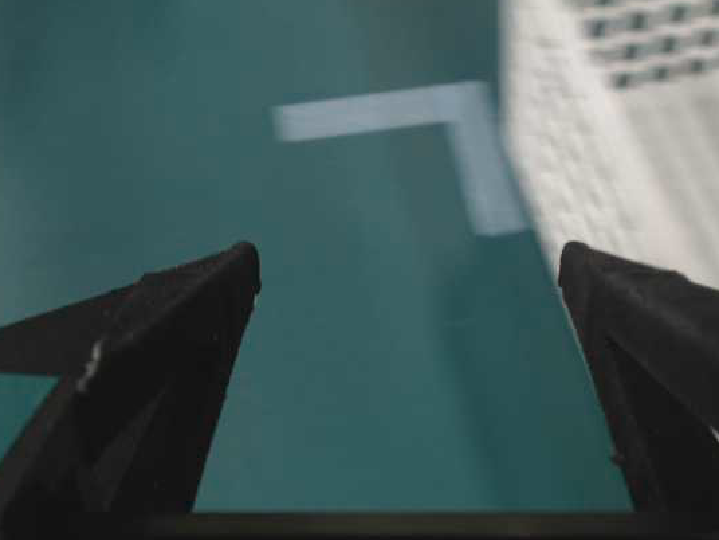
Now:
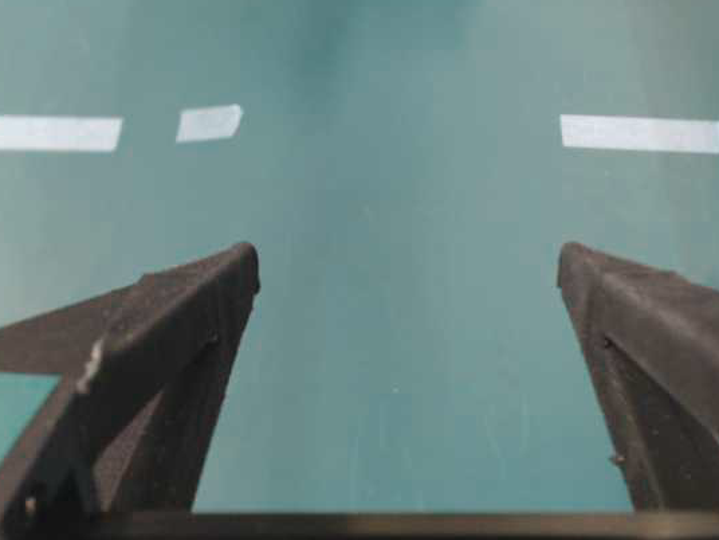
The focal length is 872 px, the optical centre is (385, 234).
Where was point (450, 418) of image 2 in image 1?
hidden
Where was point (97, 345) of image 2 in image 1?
on the gripper
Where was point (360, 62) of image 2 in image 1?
[62, 84]
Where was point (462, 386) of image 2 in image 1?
hidden
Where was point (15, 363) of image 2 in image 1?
on the gripper
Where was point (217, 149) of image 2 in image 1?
out of view
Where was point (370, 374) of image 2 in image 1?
hidden
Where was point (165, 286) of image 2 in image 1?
on the gripper
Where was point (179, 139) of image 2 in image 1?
out of view
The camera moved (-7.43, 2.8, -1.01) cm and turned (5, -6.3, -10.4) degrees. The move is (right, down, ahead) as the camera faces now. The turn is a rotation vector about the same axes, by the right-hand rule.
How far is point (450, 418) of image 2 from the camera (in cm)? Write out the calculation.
Same point in image 1: hidden, so can't triangulate
Estimated depth ≈ 31.0 cm
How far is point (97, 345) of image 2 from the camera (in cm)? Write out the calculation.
Same point in image 1: it moves with the camera, so can't triangulate
Estimated depth ≈ 9.7 cm
